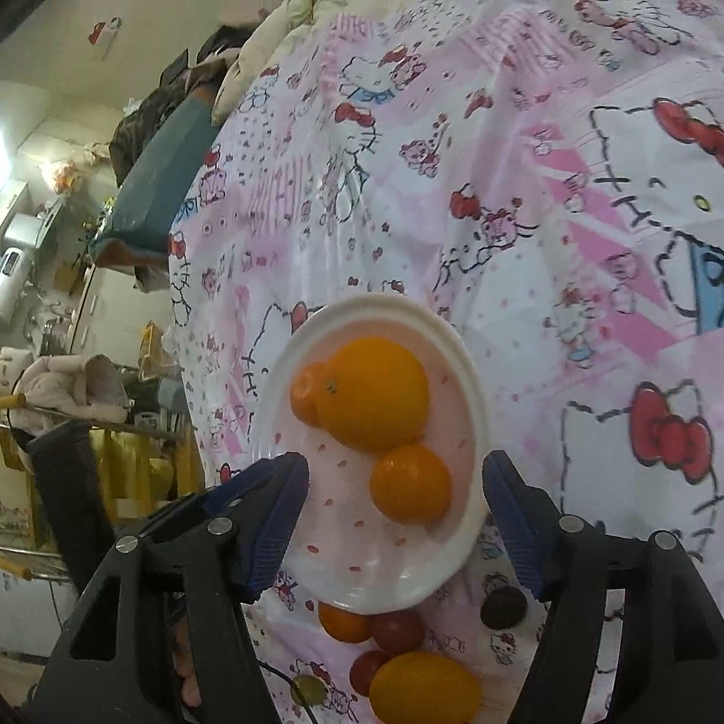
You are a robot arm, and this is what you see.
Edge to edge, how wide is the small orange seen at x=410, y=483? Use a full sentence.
The small orange seen at x=410, y=483 is roughly 4.2 cm across.

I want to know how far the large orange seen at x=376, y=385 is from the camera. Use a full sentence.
The camera depth at the large orange seen at x=376, y=385 is 16.9 cm.

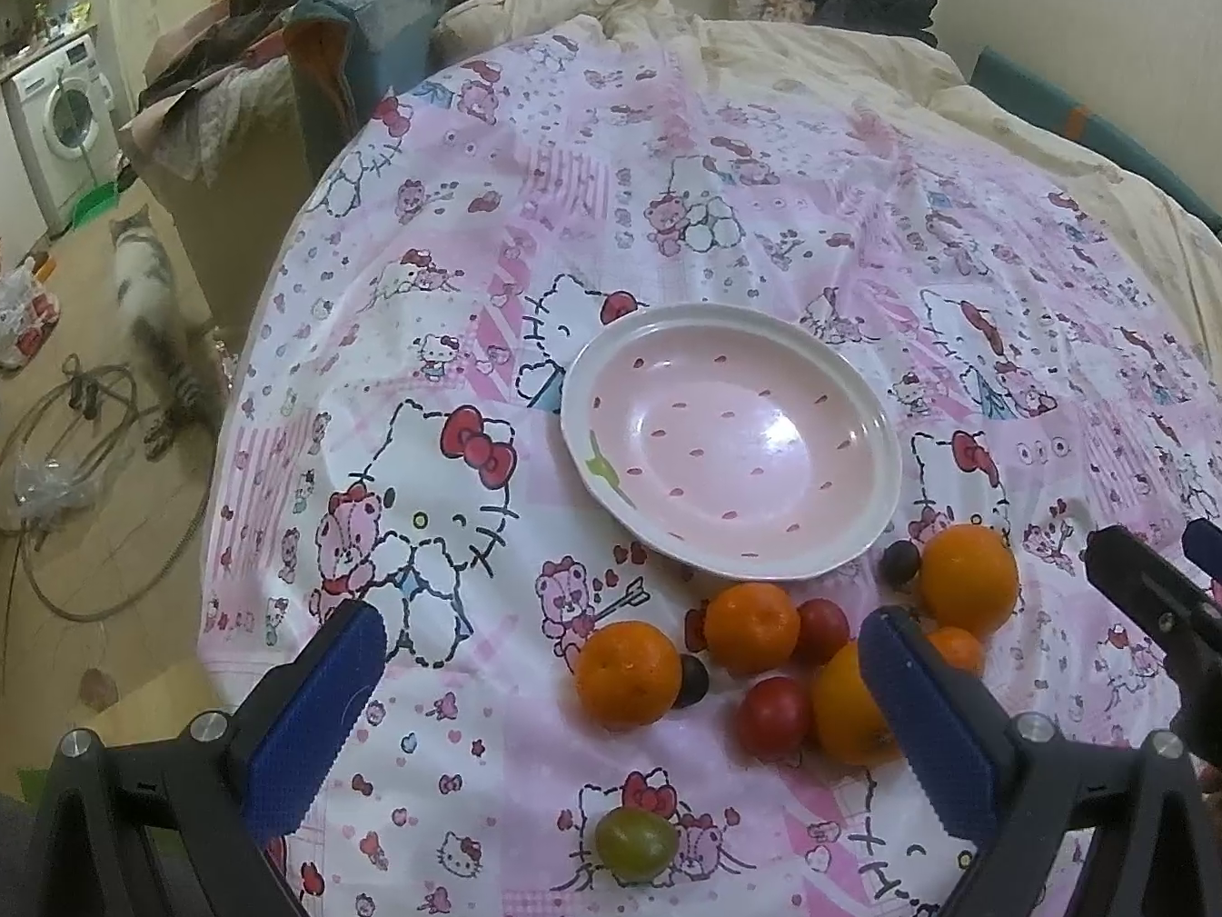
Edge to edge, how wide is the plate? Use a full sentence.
The plate is roughly 19.9 cm across.

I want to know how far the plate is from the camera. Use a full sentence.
The camera depth at the plate is 31.6 cm.

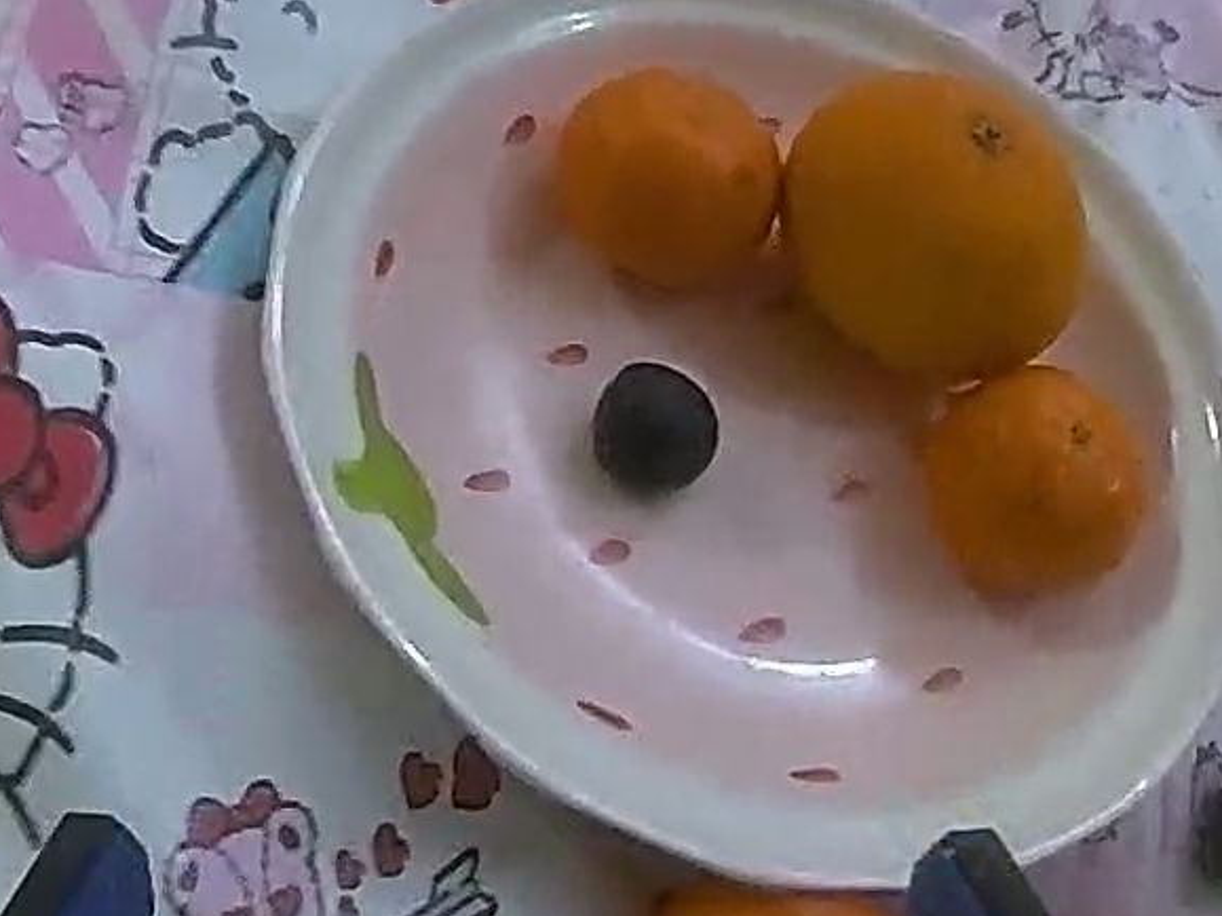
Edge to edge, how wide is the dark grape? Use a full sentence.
The dark grape is roughly 2.3 cm across.

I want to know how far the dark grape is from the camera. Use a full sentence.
The camera depth at the dark grape is 23.2 cm.

